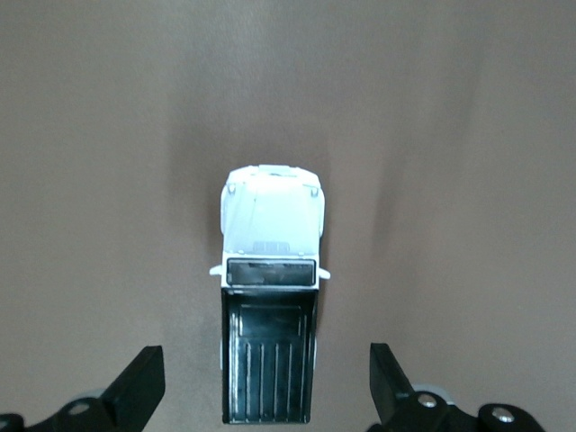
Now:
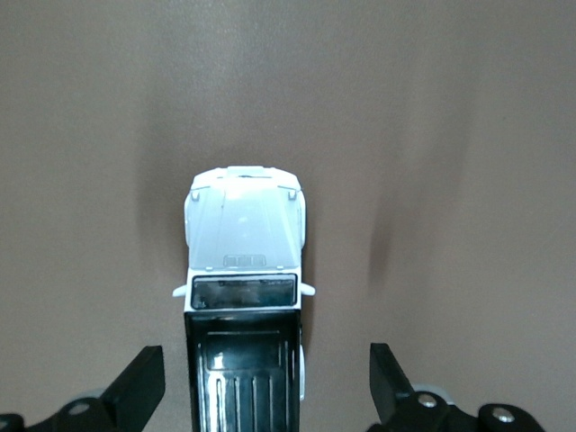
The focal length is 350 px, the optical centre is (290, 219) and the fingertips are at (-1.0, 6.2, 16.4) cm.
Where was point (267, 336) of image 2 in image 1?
[290, 311]
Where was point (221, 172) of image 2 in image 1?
[254, 169]
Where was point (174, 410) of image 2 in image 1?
[197, 377]
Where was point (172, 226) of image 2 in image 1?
[204, 211]
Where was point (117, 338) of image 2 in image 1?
[152, 311]
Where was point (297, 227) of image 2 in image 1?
[317, 220]
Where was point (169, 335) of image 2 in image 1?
[197, 310]
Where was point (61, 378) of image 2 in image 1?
[102, 345]
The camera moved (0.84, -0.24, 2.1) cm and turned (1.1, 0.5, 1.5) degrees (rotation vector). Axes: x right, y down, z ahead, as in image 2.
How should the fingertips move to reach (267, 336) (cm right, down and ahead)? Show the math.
In image 1: (290, 311)
Lens distortion: small
Without the rotation = (290, 311) rotated by (-1.1, -0.5, -1.5) degrees = (289, 318)
Parallax in x = 289 − 267 = 22 px
Pixels from centre = 289 − 290 = -1 px
Depth = (focal length × move right − pixels from centre × move ahead) ÷ parallax = (350 × 0.84 − (-1) × 2.1) ÷ 22 = (294 − (-2.1)) ÷ 22 = 296.1 ÷ 22 = 13.5 cm
Right of the camera = (x − centre x) × depth ÷ focal length = (267 − 290) × 13.5 ÷ 350 = -0.9 cm
Down from the camera = (y − centre y) × depth ÷ focal length = (336 − 219) × 13.5 ÷ 350 = 4.5 cm
From the fingertips = (right, down, depth) − fingertips = (-0.9, 4.5, 13.5) − (-1.0, 6.2, 16.4) = (0.1, -1.7, -2.9) cm
Between the fingers? no
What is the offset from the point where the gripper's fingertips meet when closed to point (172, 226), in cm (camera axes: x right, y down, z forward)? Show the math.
In image 1: (204, 211)
Lens distortion: small
Without the rotation = (204, 211) rotated by (-1.1, -0.5, -1.5) degrees = (201, 220)
Parallax in x = 201 − 172 = 29 px
Pixels from centre = 201 − 290 = -89 px
Depth = (focal length × move right − pixels from centre × move ahead) ÷ parallax = (350 × 0.84 − (-89) × 2.1) ÷ 29 = (294 − (-186.9)) ÷ 29 = 480.9 ÷ 29 = 16.6 cm
Right of the camera = (x − centre x) × depth ÷ focal length = (172 − 290) × 16.6 ÷ 350 = -5.6 cm
Down from the camera = (y − centre y) × depth ÷ focal length = (226 − 219) × 16.6 ÷ 350 = 0.3 cm
From the fingertips = (right, down, depth) − fingertips = (-5.6, 0.3, 16.6) − (-1.0, 6.2, 16.4) = (-4.6, -5.9, 0.2) cm
Between the fingers? no
